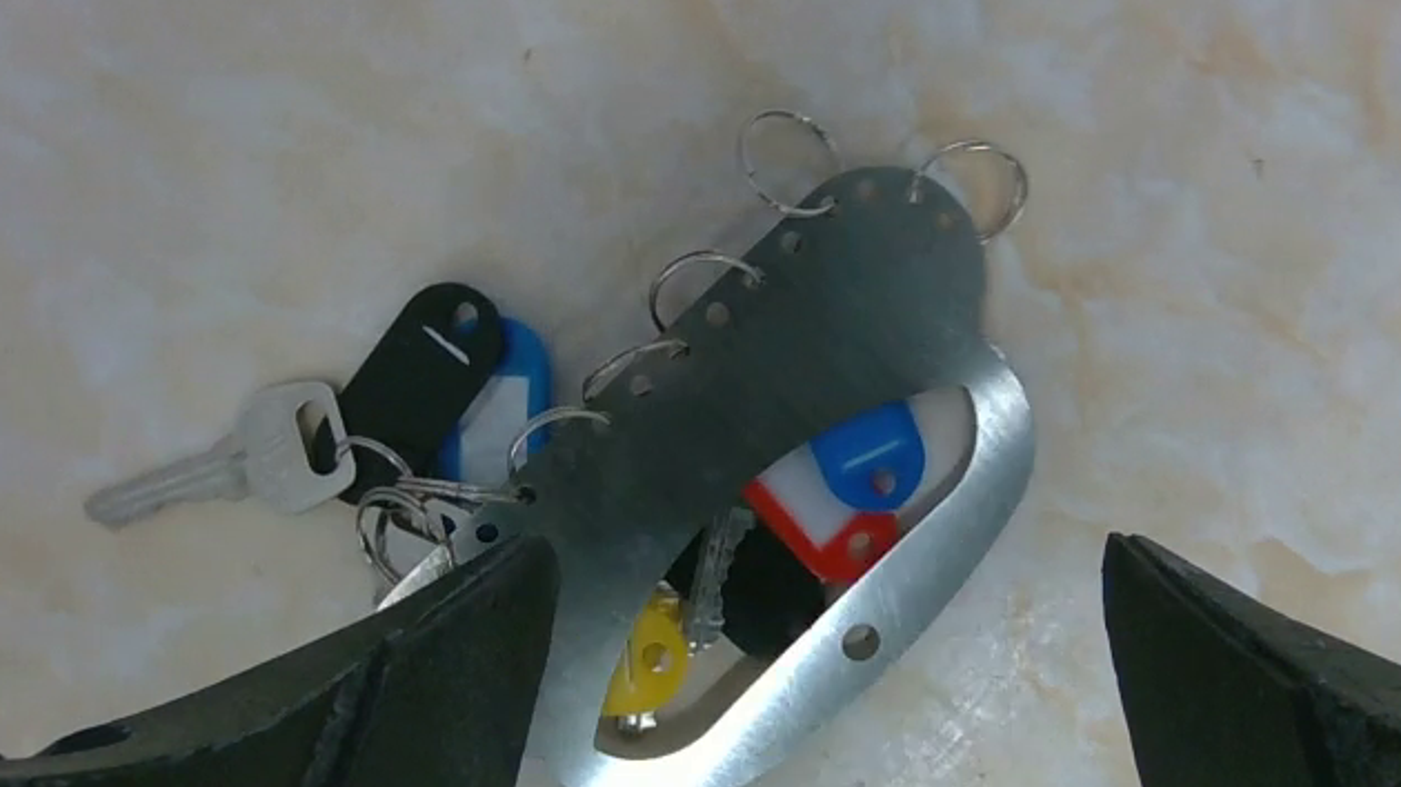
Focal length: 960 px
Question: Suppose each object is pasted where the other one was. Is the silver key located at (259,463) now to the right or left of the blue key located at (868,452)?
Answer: Right.

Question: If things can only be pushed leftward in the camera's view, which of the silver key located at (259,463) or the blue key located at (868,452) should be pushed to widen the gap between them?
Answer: The silver key.

